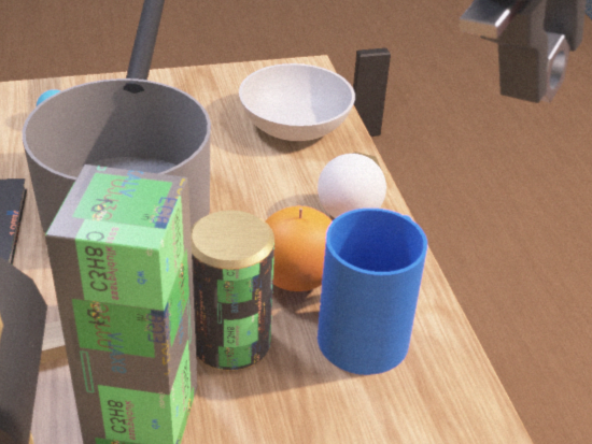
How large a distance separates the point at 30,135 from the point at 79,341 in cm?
30.9

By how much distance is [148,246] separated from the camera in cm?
52.9

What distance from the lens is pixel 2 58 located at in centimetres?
263.6

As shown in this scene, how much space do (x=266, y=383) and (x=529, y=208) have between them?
160.5 centimetres

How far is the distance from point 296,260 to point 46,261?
23.7 cm

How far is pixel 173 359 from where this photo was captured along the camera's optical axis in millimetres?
610

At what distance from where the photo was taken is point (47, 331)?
0.738 metres

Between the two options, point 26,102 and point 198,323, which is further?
point 26,102

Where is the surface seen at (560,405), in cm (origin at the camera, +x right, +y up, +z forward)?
(51.3, -35.8, 173.3)

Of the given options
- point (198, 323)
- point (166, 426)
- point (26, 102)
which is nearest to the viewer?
point (166, 426)

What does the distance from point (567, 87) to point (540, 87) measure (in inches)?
95.29

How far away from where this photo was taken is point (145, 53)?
3.019ft

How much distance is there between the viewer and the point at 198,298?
688 millimetres

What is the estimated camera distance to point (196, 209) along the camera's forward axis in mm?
840

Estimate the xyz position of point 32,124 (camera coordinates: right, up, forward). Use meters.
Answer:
(-0.244, 0.091, 0.839)

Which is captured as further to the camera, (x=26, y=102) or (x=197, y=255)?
(x=26, y=102)

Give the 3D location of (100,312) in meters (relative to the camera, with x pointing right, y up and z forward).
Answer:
(-0.124, -0.057, 0.569)

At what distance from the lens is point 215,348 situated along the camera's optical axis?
0.713 meters

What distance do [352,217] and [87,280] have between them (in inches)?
9.65

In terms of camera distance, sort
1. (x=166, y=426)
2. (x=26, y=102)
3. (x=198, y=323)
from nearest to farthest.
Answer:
(x=166, y=426), (x=198, y=323), (x=26, y=102)

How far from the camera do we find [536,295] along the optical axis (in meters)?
1.969

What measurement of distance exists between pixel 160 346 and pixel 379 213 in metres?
0.227

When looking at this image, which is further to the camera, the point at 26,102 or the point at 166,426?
the point at 26,102
